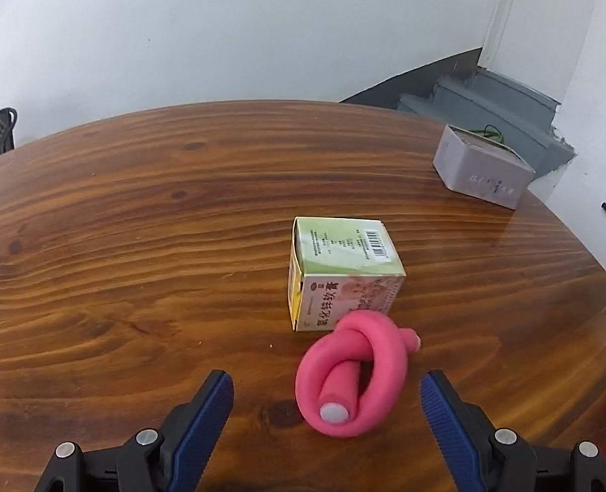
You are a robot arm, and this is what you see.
**How far back from the lens is pixel (x=311, y=195)?**
27cm

**How far back from the lens is the small carton at pixel (x=345, y=273)?**
14cm

**How far back from the lens is the knotted pink foam tube at pixel (x=352, y=381)?**
12cm

**How far back from the lens is the desk at pixel (x=121, y=240)?**
21cm

